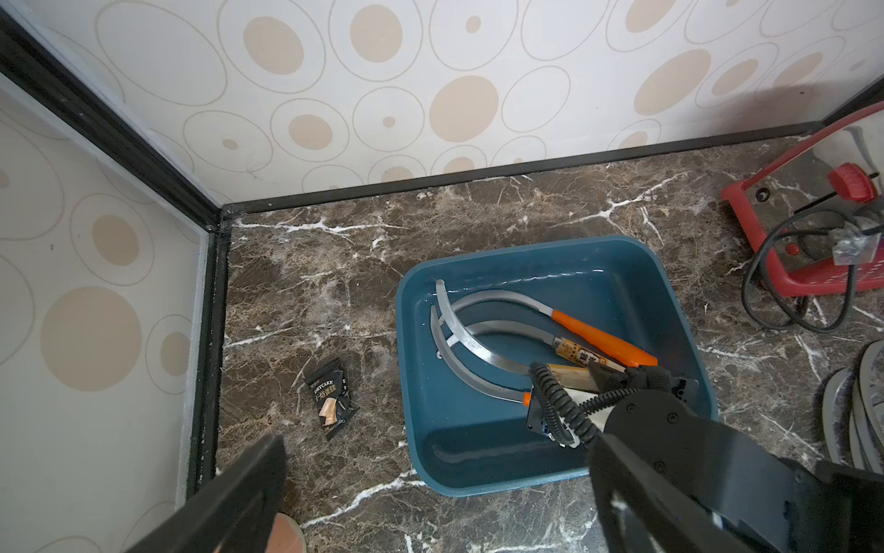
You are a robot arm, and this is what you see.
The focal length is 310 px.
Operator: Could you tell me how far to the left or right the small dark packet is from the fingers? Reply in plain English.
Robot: The left/right displacement of the small dark packet relative to the tool tip is 12.6 centimetres to the left.
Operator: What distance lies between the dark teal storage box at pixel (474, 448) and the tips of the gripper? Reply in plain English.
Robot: Measured from the fingertips, the dark teal storage box is 32.7 centimetres away.
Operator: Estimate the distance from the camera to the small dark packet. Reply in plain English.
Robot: The picture puts the small dark packet at a depth of 38.2 centimetres.
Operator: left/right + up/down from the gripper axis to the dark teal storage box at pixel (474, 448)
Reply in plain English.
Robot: The alignment correction needed for the dark teal storage box at pixel (474, 448) in the gripper's own frame is 4.5 centimetres to the right and 26.3 centimetres down.
